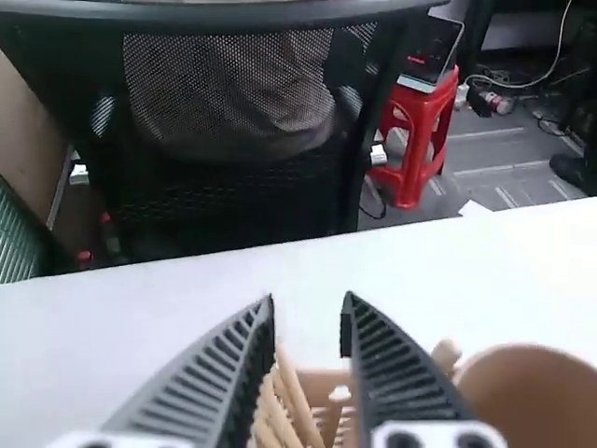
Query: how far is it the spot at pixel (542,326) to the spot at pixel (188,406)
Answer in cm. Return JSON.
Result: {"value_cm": 39.5}
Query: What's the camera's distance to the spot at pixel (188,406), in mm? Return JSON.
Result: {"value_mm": 81}
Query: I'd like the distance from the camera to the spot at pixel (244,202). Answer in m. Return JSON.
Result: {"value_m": 0.701}
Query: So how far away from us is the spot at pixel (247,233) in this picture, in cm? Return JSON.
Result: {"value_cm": 73.1}
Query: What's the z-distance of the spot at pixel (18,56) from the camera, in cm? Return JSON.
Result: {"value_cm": 45.0}
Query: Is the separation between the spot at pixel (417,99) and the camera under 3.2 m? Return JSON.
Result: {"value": true}
